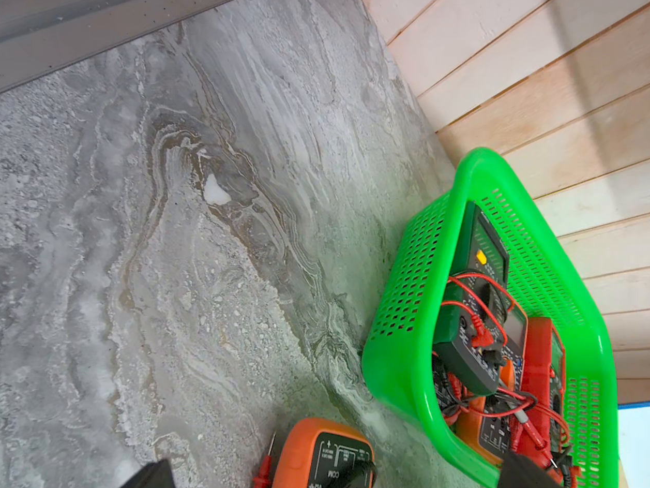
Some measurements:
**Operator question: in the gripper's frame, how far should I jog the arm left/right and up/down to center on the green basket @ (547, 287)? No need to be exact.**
right: 10 in, then down: 5 in

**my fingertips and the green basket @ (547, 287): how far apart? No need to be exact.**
approximately 16 in

